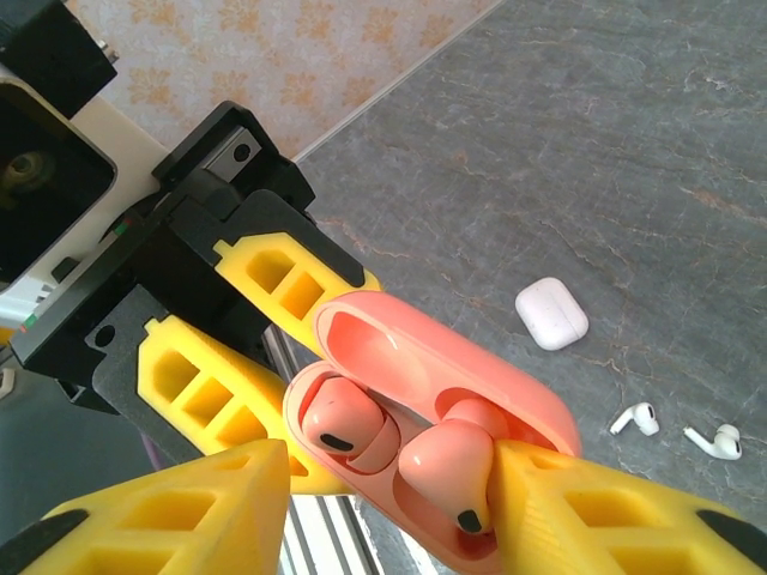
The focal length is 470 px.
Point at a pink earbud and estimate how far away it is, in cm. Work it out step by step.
Position in the image: (446, 464)
Endpoints: (434, 504), (505, 420)
Size in the image = √((505 - 434)² + (504 - 420)²) = 110 px
Real size ≈ 2.0 cm
Depth = focal length · real size / size in the image = 470 · 2.0 / 110 = 8.5 cm
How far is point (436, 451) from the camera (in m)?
0.080
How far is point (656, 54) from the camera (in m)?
0.471
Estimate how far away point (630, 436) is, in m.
0.336
